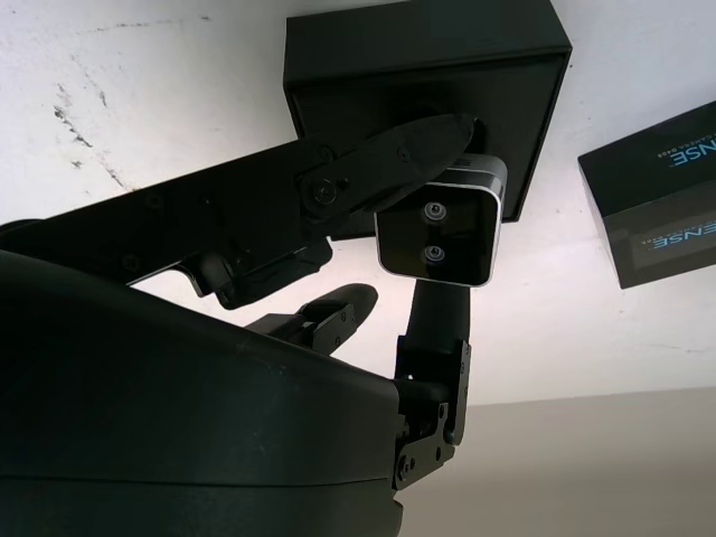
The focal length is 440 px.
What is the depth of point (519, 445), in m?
0.763
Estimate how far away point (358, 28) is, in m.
0.140
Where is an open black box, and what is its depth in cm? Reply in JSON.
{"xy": [420, 77], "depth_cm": 12.9}
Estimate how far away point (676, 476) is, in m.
0.704
